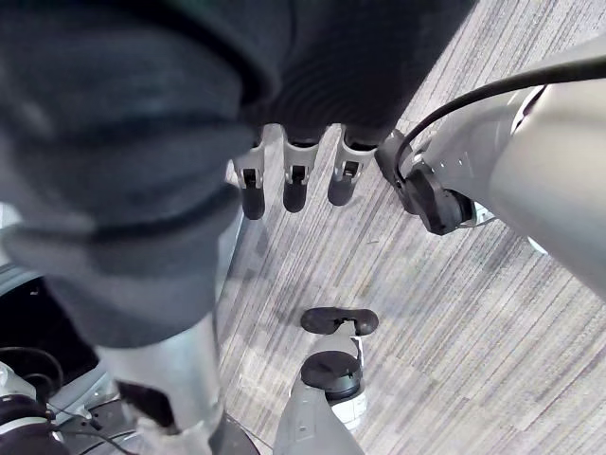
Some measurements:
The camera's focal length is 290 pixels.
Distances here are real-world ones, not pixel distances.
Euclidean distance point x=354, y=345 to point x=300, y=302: 27 centimetres
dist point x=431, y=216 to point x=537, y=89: 17 centimetres
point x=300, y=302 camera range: 74 centimetres
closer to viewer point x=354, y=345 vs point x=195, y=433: Point x=195, y=433
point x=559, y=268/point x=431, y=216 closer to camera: Point x=431, y=216
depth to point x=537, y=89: 15 centimetres
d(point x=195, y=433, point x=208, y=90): 8 centimetres
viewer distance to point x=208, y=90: 4 centimetres
